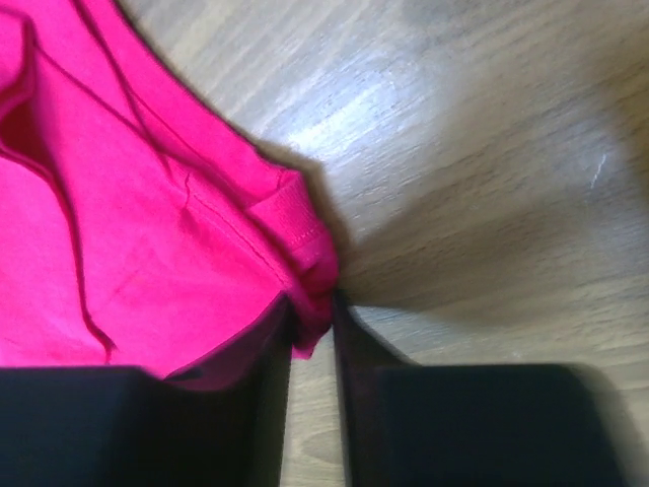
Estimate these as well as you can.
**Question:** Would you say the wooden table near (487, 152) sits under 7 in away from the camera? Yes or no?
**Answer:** yes

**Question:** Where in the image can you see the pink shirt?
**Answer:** (132, 233)

